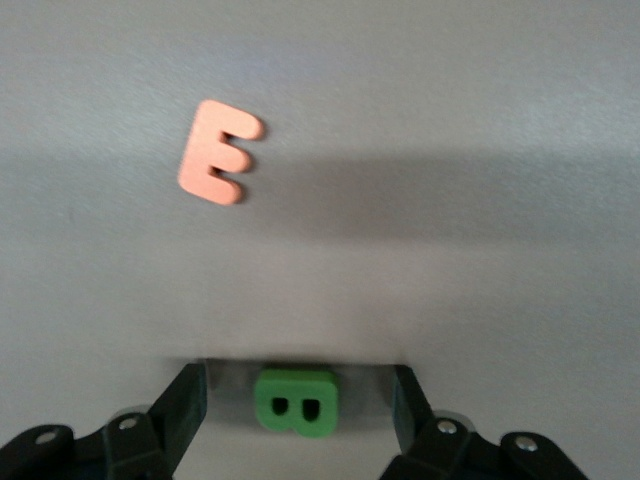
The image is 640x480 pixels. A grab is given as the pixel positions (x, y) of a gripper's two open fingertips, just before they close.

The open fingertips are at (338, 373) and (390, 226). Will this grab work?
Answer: No

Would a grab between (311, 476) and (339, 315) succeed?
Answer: Yes

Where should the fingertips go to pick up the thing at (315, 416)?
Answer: [[297, 344], [297, 448]]

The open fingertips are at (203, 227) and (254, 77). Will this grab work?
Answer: Yes

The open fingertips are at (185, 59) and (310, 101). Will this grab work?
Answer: No

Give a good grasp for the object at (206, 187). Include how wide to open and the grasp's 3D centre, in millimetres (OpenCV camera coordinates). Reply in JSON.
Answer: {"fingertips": [[164, 130], [282, 177]], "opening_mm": 44, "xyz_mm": [-34, -31, 133]}

